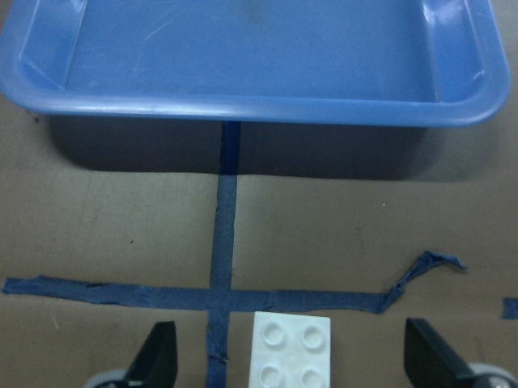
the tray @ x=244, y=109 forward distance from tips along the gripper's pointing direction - 3cm.
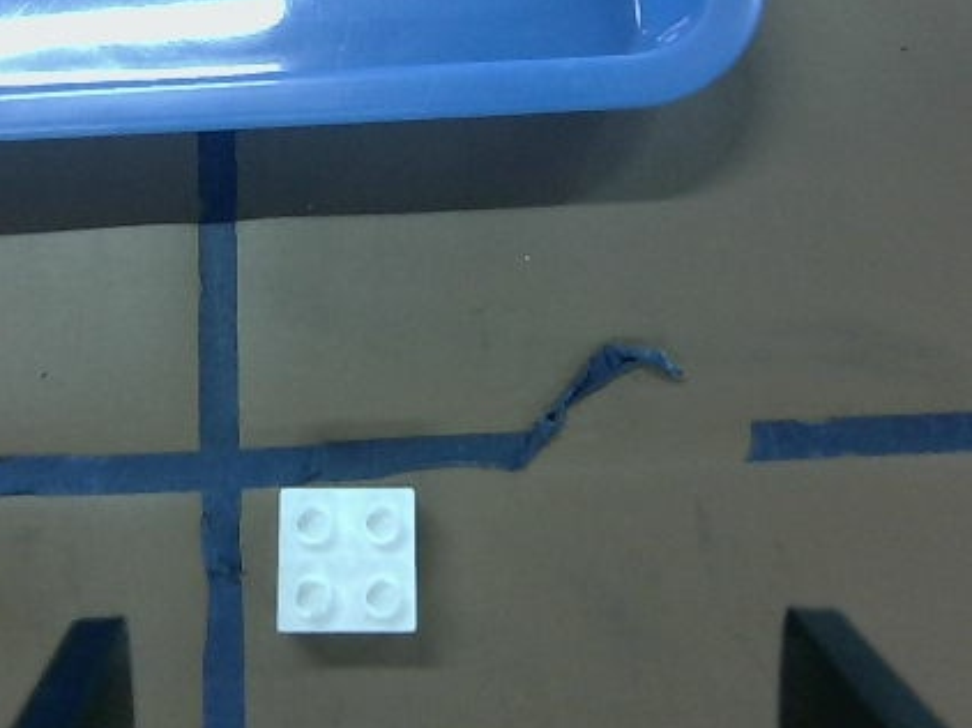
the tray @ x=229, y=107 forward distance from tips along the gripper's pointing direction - 11cm.
